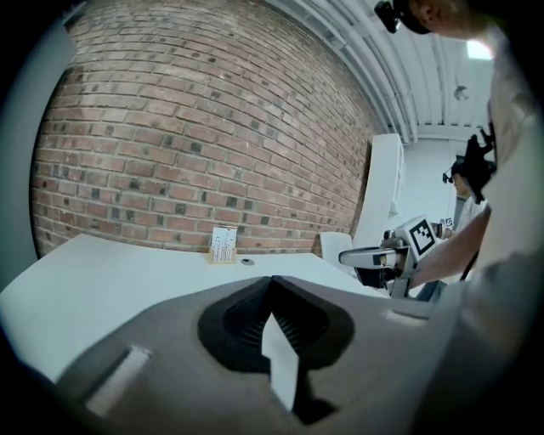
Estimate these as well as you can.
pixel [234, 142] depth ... 0.472 metres
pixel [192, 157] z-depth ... 0.409 metres
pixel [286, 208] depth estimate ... 0.678 metres
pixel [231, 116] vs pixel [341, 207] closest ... Pixel [231, 116]
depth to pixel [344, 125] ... 0.801 metres
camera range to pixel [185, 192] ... 0.426 metres
